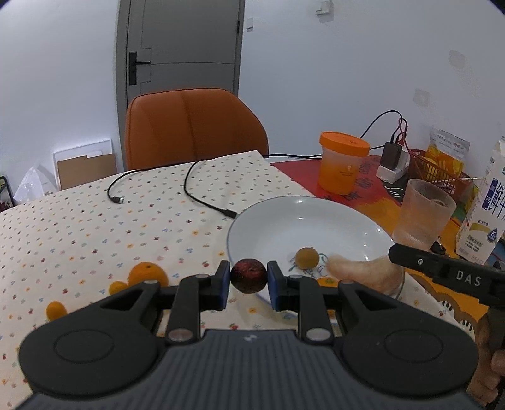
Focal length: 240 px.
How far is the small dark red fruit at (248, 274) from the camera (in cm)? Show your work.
Actual span ≈ 2.1 cm
Endpoints: (248, 258), (248, 293)
Apparent span = 293 - 258 = 35 px
Distance from the camera = focal length * actual span / apparent span = 240 * 2.1 / 35 = 14.4 cm
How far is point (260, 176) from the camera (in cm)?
47.7
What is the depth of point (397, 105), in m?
0.64
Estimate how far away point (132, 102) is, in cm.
49.4
